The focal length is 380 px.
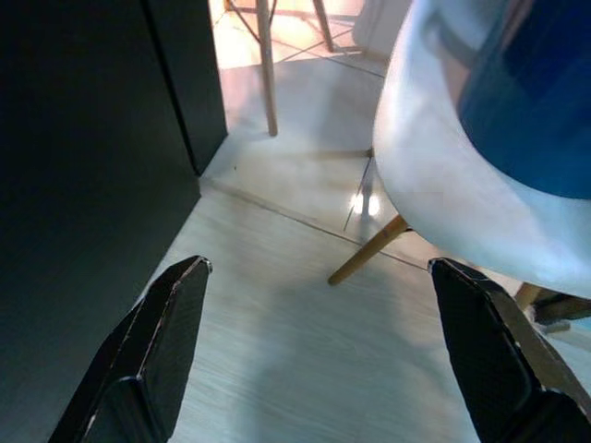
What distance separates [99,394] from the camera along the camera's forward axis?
6.3 centimetres

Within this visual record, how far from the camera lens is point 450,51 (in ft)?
1.71

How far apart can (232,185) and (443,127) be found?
527mm

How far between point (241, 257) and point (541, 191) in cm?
55.9

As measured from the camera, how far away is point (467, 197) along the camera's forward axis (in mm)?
423

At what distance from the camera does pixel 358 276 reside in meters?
0.80

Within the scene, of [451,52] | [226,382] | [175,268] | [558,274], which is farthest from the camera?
[226,382]

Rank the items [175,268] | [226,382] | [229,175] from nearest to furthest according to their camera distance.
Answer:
1. [175,268]
2. [226,382]
3. [229,175]

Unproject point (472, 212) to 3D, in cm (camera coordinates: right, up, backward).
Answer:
(19.0, 0.5, -41.1)

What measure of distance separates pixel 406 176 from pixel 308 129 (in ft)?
1.88

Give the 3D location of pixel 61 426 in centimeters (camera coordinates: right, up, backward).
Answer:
(-4.0, -3.5, -6.3)

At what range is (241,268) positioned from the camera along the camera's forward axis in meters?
0.80

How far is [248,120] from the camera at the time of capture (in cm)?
95.9

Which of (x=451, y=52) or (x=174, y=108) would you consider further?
(x=174, y=108)

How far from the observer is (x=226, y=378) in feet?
2.24

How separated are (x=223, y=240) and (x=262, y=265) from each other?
4.04 inches

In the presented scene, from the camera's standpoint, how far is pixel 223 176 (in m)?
0.89

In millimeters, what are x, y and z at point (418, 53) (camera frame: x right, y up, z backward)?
(158, 215, -495)

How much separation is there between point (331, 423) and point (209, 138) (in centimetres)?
63.2

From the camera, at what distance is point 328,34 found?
1187 millimetres

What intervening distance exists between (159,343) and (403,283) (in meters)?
0.78

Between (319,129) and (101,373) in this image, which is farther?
(319,129)

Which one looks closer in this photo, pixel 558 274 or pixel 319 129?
pixel 558 274
